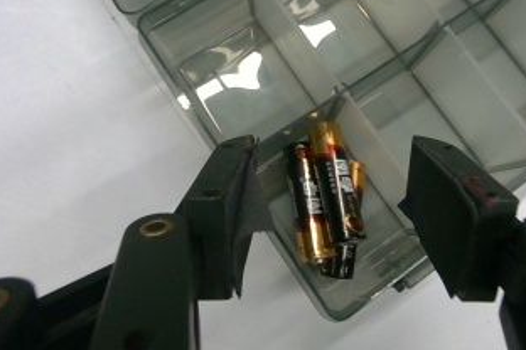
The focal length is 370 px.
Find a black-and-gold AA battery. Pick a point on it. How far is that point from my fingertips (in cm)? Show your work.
Where the fingertips would meet: at (330, 169), depth ≈ 11.2 cm
Black-and-gold AA battery: at (316, 244), depth ≈ 14.0 cm
Ahead = object depth − fingertip depth = 14.0 − 11.2 = 2.8 cm
Right of the fingertips ≈ -0.3 cm
Down from the fingertips ≈ 3.1 cm
Distance = √(ahead² + right² + down²) = √(2.8² + (-0.3)² + 3.1²) = 4.2 cm
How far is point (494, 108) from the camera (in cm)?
14.1
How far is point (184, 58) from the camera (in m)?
0.173
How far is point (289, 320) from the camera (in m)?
0.155
